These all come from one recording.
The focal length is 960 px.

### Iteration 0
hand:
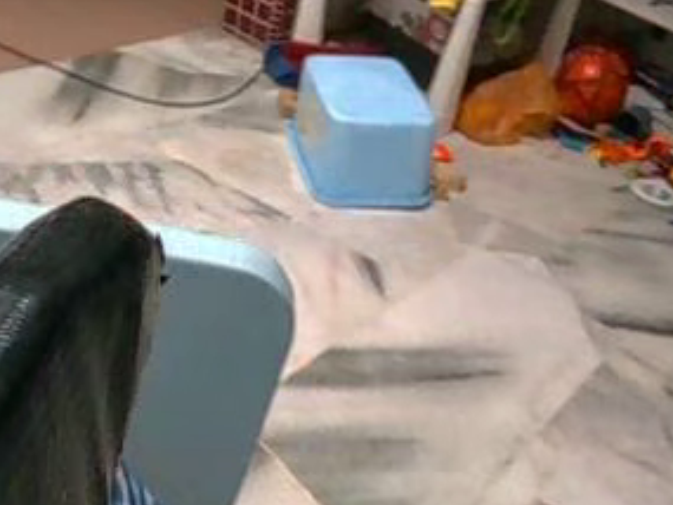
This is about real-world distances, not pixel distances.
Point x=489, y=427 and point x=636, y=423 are 0.22 metres apart.
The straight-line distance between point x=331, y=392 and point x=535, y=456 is 0.27 metres.

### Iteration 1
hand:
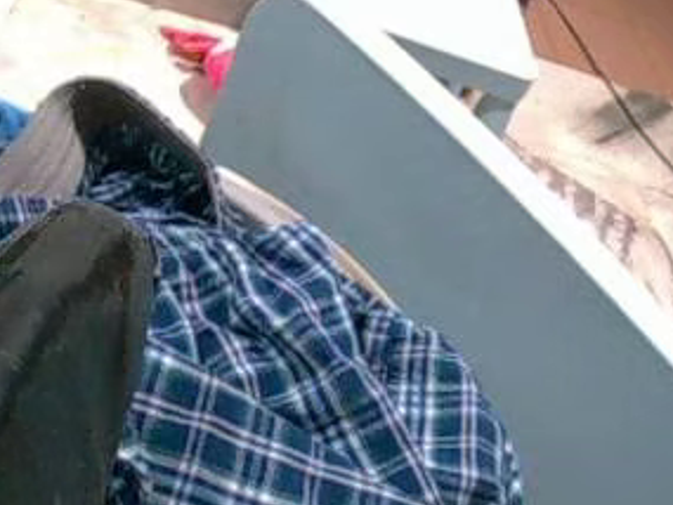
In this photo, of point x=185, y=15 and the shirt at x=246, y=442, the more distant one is point x=185, y=15.
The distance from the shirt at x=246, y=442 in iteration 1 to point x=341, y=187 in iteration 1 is 0.23 metres.
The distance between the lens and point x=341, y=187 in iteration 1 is 0.50 metres.
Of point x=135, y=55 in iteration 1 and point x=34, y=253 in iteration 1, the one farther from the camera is point x=135, y=55 in iteration 1.
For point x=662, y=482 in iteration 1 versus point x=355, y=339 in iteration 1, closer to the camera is point x=355, y=339 in iteration 1.
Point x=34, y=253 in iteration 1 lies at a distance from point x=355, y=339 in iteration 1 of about 0.26 metres.
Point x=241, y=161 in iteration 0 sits 1.64 metres from the camera.
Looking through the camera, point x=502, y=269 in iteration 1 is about 0.45 metres away.
